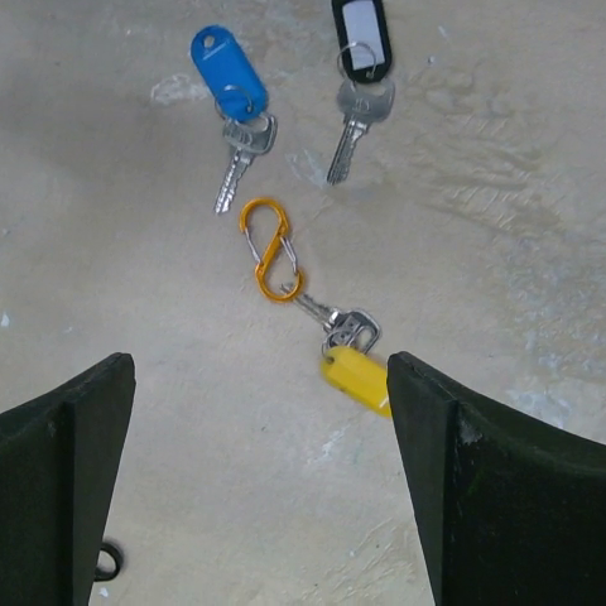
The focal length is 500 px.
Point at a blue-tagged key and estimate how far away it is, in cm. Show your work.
Pixel: (234, 82)
Endpoints: (203, 29), (253, 118)
Size in pixels = sqrt((253 - 203)**2 + (118 - 29)**2) = 102 px
Physical size ~ 4.9 cm
Distance = focal length * physical size / size in pixels = 500 * 4.9 / 102 = 24.0 cm
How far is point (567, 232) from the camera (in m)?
0.22
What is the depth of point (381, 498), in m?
0.25
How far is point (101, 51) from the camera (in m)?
0.24
